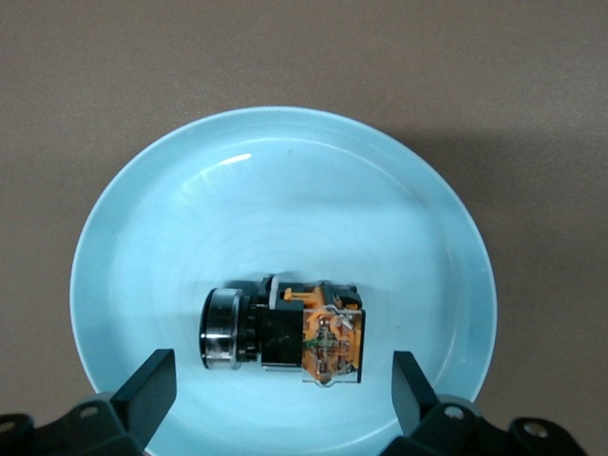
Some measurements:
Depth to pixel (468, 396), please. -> Roughly 161 millimetres.
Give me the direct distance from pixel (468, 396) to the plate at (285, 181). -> Roughly 124 millimetres.
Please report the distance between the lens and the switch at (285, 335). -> Roughly 149 millimetres.
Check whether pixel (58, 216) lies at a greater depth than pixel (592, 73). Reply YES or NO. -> YES.
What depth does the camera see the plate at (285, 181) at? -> Roughly 161 millimetres.
